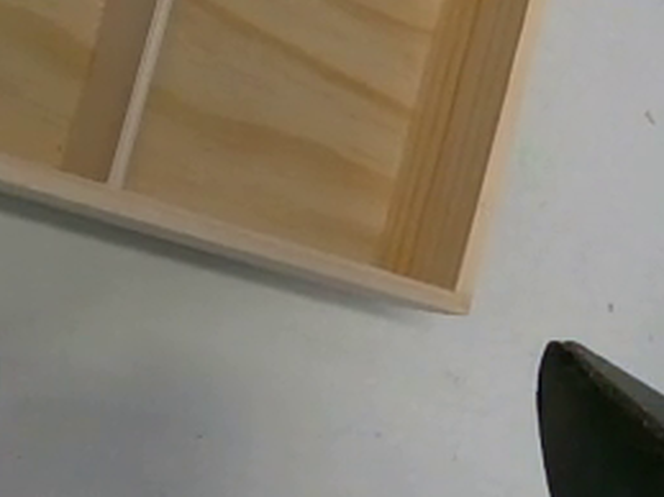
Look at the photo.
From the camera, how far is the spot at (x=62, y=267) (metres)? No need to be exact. 0.28 m
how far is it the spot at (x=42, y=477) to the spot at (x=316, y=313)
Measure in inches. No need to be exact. 4 in
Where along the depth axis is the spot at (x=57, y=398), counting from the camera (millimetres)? 286 mm
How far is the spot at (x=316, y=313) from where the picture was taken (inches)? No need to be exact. 13 in
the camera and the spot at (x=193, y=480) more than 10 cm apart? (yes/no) Yes
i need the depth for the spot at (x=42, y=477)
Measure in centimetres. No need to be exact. 28 cm
